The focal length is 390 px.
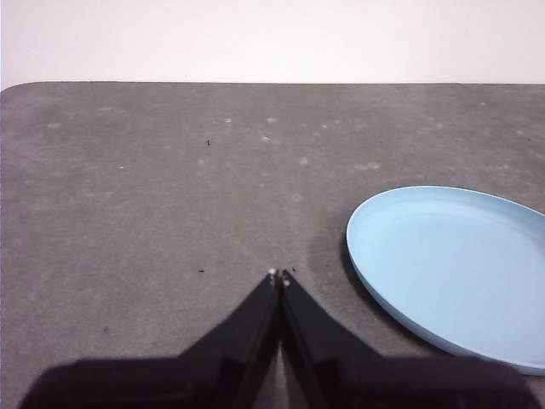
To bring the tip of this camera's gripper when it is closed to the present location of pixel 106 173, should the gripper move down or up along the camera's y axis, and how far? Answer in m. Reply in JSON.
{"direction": "up", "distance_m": 0.062}

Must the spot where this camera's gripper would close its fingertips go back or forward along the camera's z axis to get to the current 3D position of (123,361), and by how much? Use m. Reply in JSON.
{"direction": "back", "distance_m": 0.076}

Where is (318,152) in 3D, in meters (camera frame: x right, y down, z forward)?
(0.051, -0.068, 0.501)

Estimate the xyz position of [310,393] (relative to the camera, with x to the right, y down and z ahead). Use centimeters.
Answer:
(0.6, 3.7, 7.7)

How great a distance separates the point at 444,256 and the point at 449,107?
0.437 metres

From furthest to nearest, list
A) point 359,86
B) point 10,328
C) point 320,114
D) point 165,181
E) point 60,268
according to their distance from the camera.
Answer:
point 359,86 > point 320,114 > point 165,181 > point 60,268 > point 10,328

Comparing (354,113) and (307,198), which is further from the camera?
(354,113)

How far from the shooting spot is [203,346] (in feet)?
0.271

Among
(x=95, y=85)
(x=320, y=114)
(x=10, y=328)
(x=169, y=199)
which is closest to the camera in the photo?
(x=10, y=328)

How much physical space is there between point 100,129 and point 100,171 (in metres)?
0.128

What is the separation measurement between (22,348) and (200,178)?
235 mm

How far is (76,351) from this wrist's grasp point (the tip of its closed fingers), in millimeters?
176

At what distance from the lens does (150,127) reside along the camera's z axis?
0.542 meters

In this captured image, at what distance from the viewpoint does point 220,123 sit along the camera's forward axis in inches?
22.40

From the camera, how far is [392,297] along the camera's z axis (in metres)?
0.286

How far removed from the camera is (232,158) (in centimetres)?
47.3

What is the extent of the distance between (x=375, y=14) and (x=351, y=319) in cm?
62.9

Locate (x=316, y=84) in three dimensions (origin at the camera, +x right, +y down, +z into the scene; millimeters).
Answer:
(73, -237, 760)

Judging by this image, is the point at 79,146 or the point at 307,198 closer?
the point at 307,198

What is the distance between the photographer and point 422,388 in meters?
0.052

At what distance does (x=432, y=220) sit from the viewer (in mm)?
370

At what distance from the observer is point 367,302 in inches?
11.27

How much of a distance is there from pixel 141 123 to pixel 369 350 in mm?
533

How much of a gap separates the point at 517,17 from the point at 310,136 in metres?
0.535

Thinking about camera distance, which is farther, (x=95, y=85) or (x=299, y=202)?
(x=95, y=85)

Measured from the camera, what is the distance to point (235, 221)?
1.194ft

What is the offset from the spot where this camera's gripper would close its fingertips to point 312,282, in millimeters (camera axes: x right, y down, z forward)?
(26, 33, 168)
